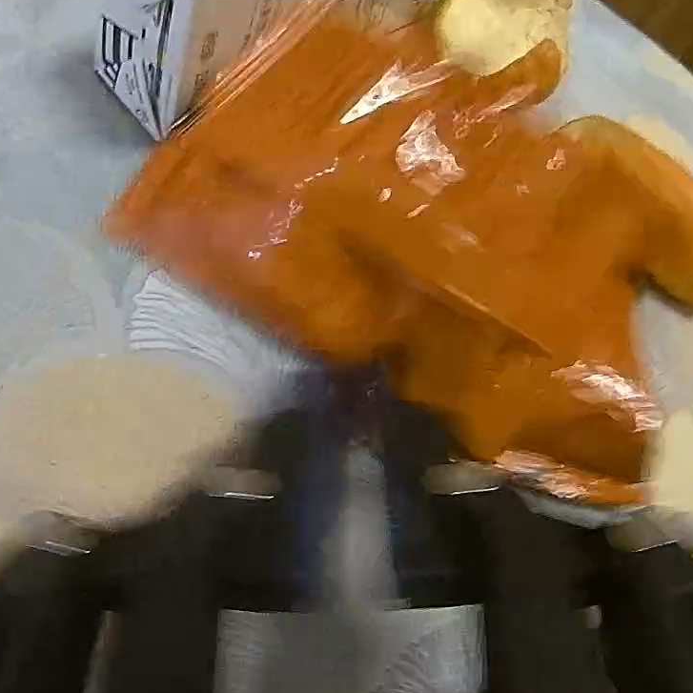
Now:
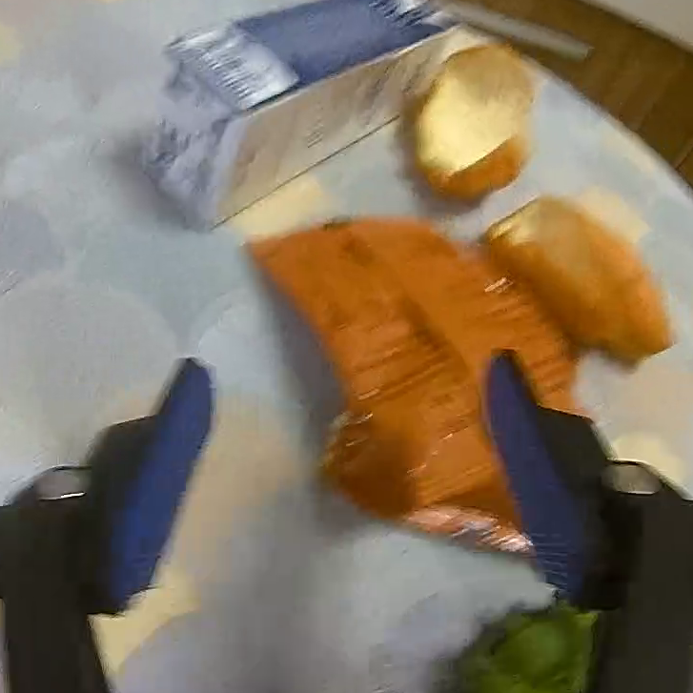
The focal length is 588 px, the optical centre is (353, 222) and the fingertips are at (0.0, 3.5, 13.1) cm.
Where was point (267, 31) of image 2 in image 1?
out of view
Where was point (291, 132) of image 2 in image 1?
[264, 18]
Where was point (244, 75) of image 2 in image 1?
out of view
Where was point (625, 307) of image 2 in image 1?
[685, 243]
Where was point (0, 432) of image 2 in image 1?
out of view
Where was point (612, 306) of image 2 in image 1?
[670, 241]
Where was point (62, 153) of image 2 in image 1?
out of view
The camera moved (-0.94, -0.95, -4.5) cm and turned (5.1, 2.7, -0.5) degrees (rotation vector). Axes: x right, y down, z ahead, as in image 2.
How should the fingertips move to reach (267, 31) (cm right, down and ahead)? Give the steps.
In image 1: out of view, so can't triangulate
Depth ≈ 18.8 cm
Right of the camera ≈ -2.9 cm
Down from the camera ≈ -6.4 cm
From the fingertips = (right, down, depth) − fingertips = (-2.9, -6.4, 18.8) − (0.0, 3.5, 13.1) = (-2.9, -9.9, 5.7) cm
Is that point where the fingertips would close? no
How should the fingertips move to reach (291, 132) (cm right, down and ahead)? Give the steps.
In image 1: (264, 18)
Lens distortion: too large to triangulate
Depth ≈ 19.2 cm
Right of the camera = (x − centre x) × depth / focal length = (291 − 353) × 19.2 / 588 = -2.0 cm
Down from the camera = (y − centre y) × depth / focal length = (132 − 222) × 19.2 / 588 = -2.9 cm
From the fingertips = (right, down, depth) − fingertips = (-2.0, -2.9, 19.2) − (0.0, 3.5, 13.1) = (-2.0, -6.4, 6.1) cm
Is that point where the fingertips would close? no
